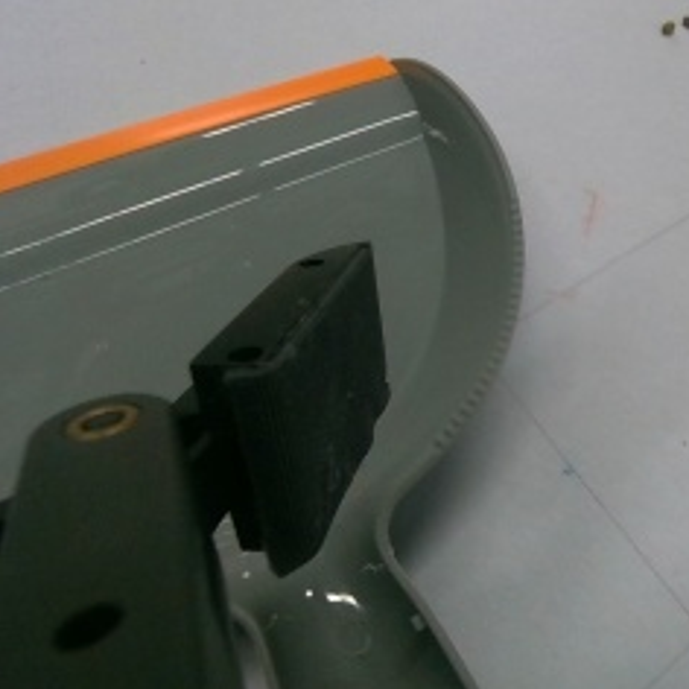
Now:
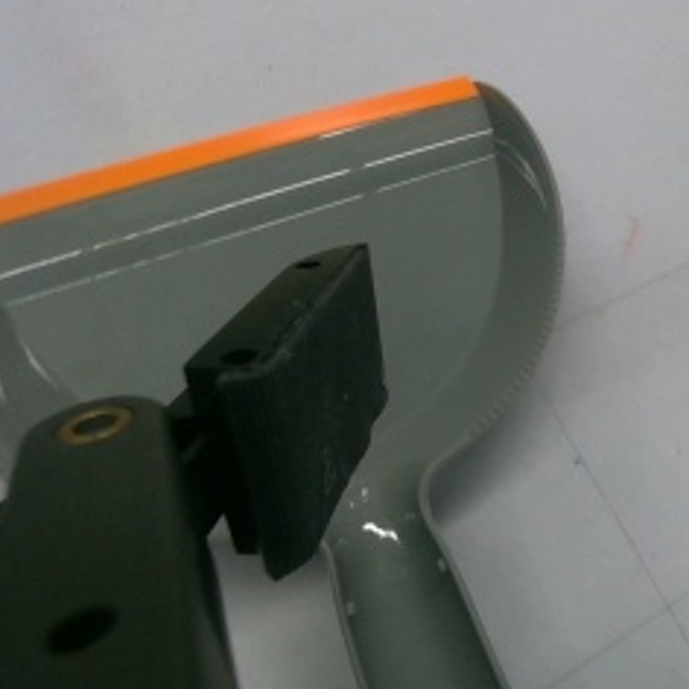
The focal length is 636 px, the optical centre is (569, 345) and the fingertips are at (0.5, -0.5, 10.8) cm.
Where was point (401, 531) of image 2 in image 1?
[359, 589]
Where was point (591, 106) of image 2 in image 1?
[527, 78]
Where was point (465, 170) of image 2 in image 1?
[383, 158]
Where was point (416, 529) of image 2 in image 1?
[379, 583]
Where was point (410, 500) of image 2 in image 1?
[367, 547]
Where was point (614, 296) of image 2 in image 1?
[582, 277]
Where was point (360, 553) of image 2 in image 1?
[302, 627]
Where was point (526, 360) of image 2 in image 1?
[490, 358]
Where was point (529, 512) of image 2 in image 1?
[518, 539]
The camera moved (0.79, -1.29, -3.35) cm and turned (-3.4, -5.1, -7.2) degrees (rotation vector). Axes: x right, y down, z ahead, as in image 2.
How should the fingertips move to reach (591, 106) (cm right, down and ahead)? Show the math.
Match in image 1: (527, 78)
Lens distortion: small
Without the rotation = (527, 78) rotated by (3.4, 5.1, 7.2) degrees = (620, 33)
Disparity in y = 33 - 106 = -73 px
Pixels from centre = 33 - 345 = -312 px
Depth = (focal length · move down - pixels from centre · move ahead) / disparity = (636 · (-1.29) - (-312) · (-3.35)) / (-73) = (-820.44 - 1045.2) / (-73) = -1865.64 / (-73) = 25.6 cm
Right of the camera = (x - centre x) · depth / focal length = (591 - 569) · 25.6 / 636 = 0.9 cm
Down from the camera = (y - centre y) · depth / focal length = (106 - 345) · 25.6 / 636 = -9.6 cm
Offset = (right, down, depth) - fingertips = (0.9, -9.6, 25.6) - (0.5, -0.5, 10.8) = (0.4, -9.1, 14.8) cm
Between the fingers? no
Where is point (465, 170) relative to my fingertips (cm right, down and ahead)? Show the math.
Match in image 1: (383, 158)
Lens distortion: small
Without the rotation = (383, 158) rotated by (3.4, 5.1, 7.2) degrees = (467, 102)
Disparity in y = 102 - 170 = -68 px
Pixels from centre = 102 - 345 = -243 px
Depth = (focal length · move down - pixels from centre · move ahead) / disparity = (636 · (-1.29) - (-243) · (-3.35)) / (-68) = (-820.44 - 814.05) / (-68) = -1634.49 / (-68) = 24.0 cm
Right of the camera = (x - centre x) · depth / focal length = (465 - 569) · 24.0 / 636 = -3.9 cm
Down from the camera = (y - centre y) · depth / focal length = (170 - 345) · 24.0 / 636 = -6.6 cm
Offset = (right, down, depth) - fingertips = (-3.9, -6.6, 24.0) - (0.5, -0.5, 10.8) = (-4.4, -6.1, 13.2) cm
Between the fingers? no
